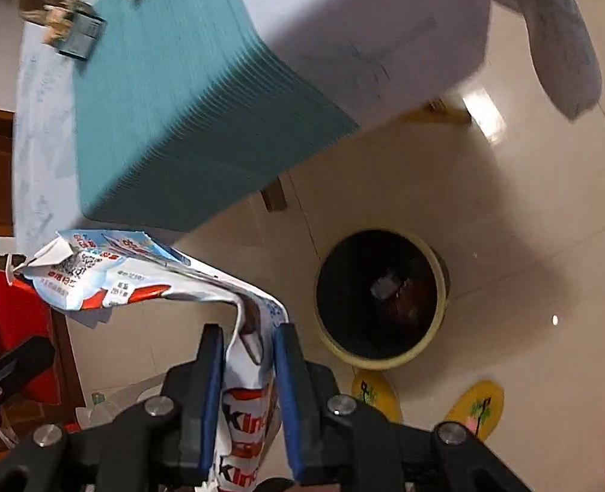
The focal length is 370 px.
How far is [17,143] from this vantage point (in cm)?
43.6

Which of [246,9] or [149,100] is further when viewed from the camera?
[149,100]

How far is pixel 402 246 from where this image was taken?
2.472ft

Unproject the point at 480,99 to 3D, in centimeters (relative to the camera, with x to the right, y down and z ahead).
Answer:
(39.6, -30.7, 68.5)

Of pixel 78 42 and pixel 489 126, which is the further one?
pixel 489 126

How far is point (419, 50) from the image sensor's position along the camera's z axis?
222 millimetres

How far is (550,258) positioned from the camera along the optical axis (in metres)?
0.620

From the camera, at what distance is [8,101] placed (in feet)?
5.837

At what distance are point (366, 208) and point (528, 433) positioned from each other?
0.645 m

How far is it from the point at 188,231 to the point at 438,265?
358 mm

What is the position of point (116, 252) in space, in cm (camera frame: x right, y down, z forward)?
(-7.1, 0.3, 13.0)

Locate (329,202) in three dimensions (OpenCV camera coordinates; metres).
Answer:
(0.066, -0.103, 0.882)

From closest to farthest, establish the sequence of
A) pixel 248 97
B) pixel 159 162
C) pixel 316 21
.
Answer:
pixel 316 21, pixel 248 97, pixel 159 162

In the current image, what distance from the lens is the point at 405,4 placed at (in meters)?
0.179

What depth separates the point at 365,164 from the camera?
0.832 m

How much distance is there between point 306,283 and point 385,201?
28.3cm

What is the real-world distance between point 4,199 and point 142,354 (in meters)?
1.446

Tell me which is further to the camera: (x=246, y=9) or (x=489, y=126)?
(x=489, y=126)

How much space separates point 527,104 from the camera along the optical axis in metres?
0.631

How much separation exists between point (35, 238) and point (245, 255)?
677mm

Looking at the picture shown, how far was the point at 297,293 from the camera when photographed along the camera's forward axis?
0.932m

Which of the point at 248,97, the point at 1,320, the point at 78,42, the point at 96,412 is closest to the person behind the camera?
the point at 1,320

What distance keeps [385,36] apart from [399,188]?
2.003 feet
